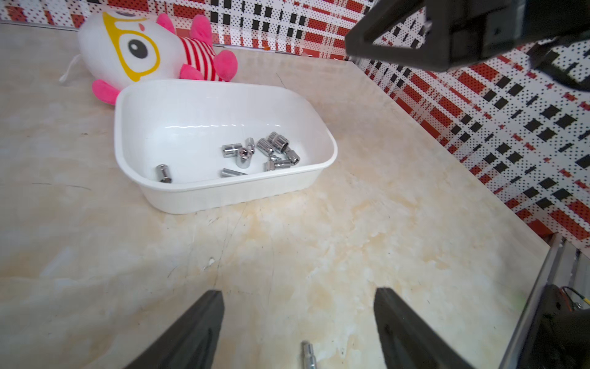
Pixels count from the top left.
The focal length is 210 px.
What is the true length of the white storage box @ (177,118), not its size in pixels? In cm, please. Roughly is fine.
24 centimeters
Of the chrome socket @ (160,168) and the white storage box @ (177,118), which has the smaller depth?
The chrome socket
